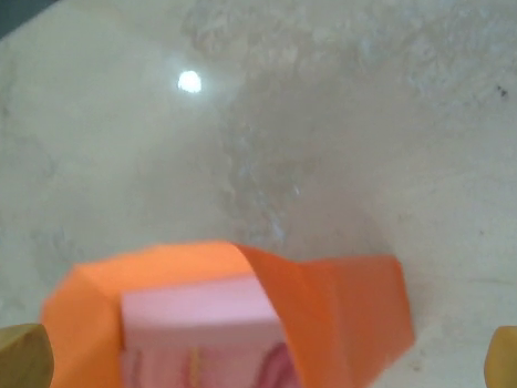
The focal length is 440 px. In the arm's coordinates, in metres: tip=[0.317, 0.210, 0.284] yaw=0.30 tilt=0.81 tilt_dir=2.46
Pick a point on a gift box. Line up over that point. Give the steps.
Gift box: at (342, 313)
Where the gripper would land: (456, 291)
Gap right in the image ~ -0.033 m
Gap up in the image ~ -0.005 m
Image right, in the arm's axes = (cos(yaw), sin(yaw)) = (cos(0.30), sin(0.30)) = (0.955, 0.296)
Image up, in the arm's axes = (-sin(yaw), cos(yaw)) = (-0.296, 0.955)
Move = gap right * image right + gap up * image up = -0.033 * (0.955, 0.296) + (-0.005) * (-0.296, 0.955) = (-0.030, -0.015) m
New position = tip + move = (0.317, 0.210) + (-0.030, -0.015) = (0.287, 0.195) m
Length of the move = sqrt((-0.030)**2 + (-0.015)**2) = 0.034 m
Lined up before moving (within 0.02 m)? 0.034 >= 0.02, so no
